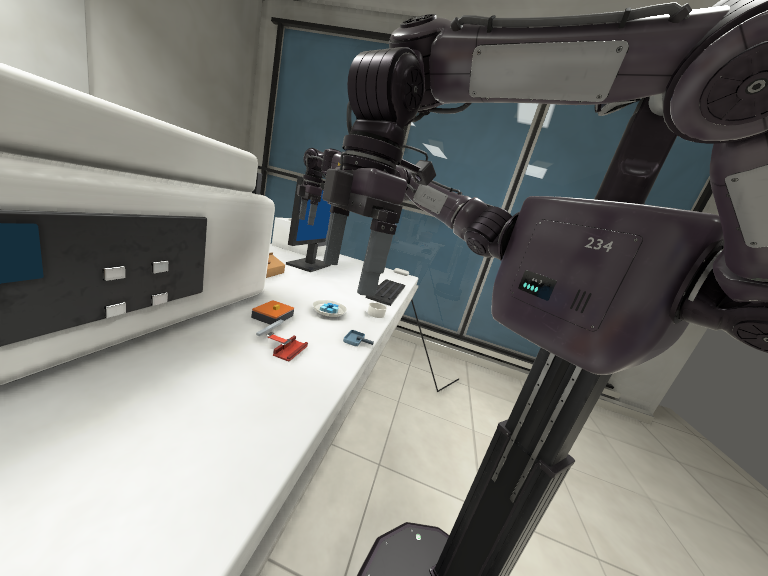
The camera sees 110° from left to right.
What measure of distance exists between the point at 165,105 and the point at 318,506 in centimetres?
318.4

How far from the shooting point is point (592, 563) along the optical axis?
136.4cm

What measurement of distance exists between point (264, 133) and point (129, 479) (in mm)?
3621

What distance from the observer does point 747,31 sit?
0.608ft

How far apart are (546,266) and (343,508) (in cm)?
147.1

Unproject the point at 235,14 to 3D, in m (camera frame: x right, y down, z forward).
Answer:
(-1.447, -2.665, 2.644)

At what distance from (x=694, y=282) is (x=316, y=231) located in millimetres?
1679

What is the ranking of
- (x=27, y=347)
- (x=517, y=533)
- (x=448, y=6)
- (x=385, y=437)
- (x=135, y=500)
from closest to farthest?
(x=135, y=500) → (x=27, y=347) → (x=517, y=533) → (x=385, y=437) → (x=448, y=6)

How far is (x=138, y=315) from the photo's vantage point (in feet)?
2.291

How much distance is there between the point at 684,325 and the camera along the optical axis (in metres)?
0.447

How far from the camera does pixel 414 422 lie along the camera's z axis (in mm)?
1989

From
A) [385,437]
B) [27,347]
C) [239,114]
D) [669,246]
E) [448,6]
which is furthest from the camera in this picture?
[239,114]

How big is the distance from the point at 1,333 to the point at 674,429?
457.1 centimetres

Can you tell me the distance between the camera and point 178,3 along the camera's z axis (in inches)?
85.75

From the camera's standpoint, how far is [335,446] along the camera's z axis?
1637mm

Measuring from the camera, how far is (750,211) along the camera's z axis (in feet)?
0.849

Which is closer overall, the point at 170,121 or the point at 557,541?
the point at 557,541

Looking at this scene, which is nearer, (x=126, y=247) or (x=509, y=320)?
(x=509, y=320)

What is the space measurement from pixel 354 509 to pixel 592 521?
1.413 meters

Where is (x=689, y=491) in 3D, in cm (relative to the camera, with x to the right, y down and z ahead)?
(226.5, 150.9, 201.2)

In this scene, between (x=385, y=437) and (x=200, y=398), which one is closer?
(x=200, y=398)

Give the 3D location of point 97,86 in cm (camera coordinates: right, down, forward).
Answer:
(-198.2, -139.4, 187.7)

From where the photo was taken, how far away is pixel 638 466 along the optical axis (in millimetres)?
2135
